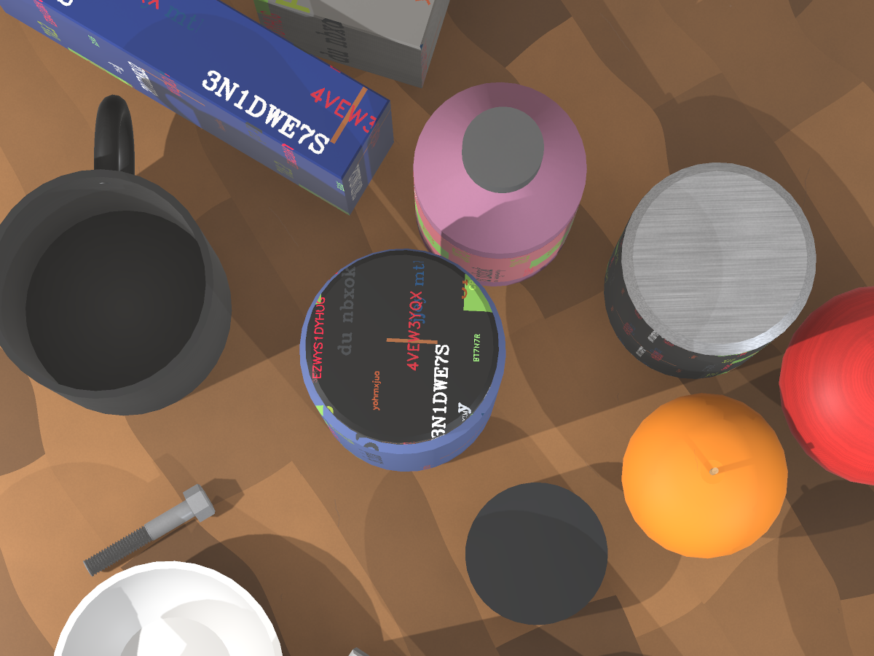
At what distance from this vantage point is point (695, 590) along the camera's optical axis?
3.501ft

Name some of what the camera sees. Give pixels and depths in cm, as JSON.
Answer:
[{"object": "bottle", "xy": [498, 181], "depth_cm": 93.7}, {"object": "mug", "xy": [111, 284], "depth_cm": 107.6}]

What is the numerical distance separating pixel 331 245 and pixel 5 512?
176 millimetres

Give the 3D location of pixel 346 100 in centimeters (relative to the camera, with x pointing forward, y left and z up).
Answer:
(99.5, 3.5, 8.8)

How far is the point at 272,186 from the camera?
3.560ft

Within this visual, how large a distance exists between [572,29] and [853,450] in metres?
0.22

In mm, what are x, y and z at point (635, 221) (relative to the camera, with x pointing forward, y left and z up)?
(974, -75, 40)

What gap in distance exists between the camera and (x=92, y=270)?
1.08 meters

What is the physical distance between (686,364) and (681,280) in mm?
59

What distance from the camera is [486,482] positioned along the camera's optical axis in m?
1.07

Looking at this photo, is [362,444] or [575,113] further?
[575,113]

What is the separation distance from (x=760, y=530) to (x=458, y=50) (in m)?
0.24

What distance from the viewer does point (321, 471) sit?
1072mm

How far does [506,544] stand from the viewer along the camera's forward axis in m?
1.05

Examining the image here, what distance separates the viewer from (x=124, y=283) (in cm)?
107.6

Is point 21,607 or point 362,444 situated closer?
point 362,444

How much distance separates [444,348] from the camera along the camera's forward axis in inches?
36.37
